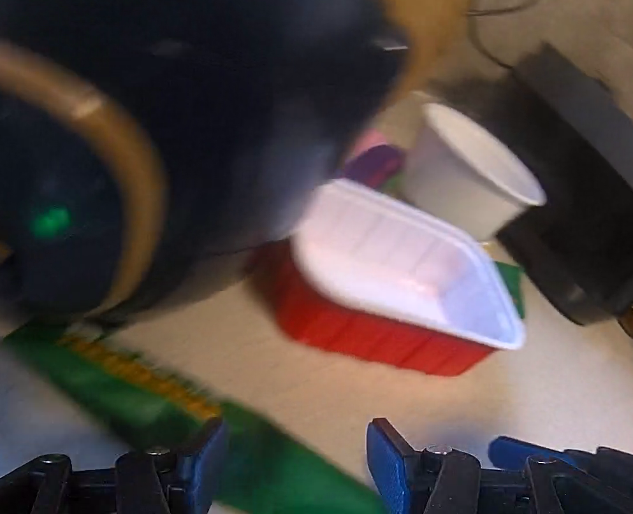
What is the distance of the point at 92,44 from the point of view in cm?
10.4

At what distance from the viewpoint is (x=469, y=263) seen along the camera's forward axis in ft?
1.167

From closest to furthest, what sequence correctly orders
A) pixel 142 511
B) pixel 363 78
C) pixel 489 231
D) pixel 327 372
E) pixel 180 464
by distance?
pixel 142 511 → pixel 180 464 → pixel 363 78 → pixel 327 372 → pixel 489 231

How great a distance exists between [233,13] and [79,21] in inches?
1.59

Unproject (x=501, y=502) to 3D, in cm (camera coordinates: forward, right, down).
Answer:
(8.2, 3.9, 4.9)

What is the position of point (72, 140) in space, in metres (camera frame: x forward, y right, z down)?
(0.112, -0.064, -0.033)

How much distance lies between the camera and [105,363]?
0.614ft

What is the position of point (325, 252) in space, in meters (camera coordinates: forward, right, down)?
(0.348, 0.007, -0.003)

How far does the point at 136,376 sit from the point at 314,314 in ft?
0.340

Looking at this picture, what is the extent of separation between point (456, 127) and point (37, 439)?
1.540 feet

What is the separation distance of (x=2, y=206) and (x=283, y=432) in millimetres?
155

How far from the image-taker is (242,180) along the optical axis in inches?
6.02

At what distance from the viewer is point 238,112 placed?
0.134m

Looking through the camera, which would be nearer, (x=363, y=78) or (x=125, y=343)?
(x=363, y=78)

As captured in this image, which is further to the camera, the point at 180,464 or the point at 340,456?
the point at 340,456

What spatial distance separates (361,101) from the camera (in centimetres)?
17.0

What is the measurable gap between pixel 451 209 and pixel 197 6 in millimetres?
355

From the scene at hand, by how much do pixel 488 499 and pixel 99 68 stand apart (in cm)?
13.8

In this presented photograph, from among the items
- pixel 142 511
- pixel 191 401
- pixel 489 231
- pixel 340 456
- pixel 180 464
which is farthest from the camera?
pixel 489 231

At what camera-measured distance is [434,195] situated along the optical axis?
42.8 cm

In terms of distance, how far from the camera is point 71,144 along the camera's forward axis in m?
0.113

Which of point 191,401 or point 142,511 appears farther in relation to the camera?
point 191,401

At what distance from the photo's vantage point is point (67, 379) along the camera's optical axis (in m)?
0.176
